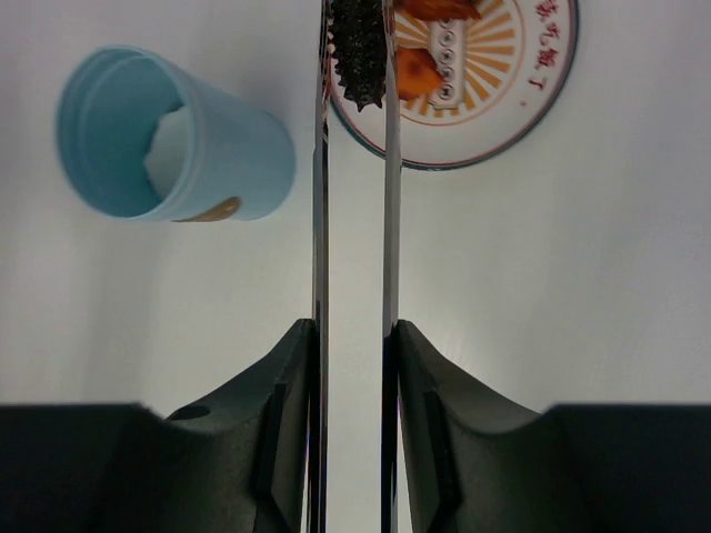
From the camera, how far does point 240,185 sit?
320 millimetres

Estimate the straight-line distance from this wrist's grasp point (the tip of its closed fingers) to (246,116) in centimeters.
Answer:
24.0

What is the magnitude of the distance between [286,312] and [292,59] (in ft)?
0.764

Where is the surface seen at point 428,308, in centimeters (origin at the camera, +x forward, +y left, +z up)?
(38.6, -6.1, -3.3)

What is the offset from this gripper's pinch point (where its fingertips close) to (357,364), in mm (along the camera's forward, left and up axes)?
(259, 1, -68)

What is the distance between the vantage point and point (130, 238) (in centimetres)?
45.3

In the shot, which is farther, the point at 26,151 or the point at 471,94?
the point at 26,151

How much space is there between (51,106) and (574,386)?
1.926ft

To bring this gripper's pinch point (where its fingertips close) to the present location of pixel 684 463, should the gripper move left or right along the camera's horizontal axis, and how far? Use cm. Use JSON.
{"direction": "right", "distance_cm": 2.5}

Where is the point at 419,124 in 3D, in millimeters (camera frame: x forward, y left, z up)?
(363, -50, 123)

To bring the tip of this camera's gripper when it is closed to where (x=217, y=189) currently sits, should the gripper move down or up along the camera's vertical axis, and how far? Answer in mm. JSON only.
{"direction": "up", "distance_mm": 75}

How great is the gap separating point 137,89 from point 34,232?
0.943ft

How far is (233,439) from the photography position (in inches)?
1.87

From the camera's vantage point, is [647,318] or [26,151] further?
[26,151]

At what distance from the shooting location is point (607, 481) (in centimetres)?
3.0

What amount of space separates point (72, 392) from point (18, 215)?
8.29 inches

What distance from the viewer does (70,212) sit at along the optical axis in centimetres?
46.8

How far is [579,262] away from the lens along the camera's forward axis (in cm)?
35.2

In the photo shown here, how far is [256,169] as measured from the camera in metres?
0.331

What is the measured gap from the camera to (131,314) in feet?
1.521

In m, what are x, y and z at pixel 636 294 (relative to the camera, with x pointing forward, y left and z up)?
(0.345, -0.221, -0.019)

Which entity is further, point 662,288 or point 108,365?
point 108,365

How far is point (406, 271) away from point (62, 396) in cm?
43.0

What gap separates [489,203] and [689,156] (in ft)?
0.489

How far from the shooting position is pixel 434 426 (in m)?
0.059
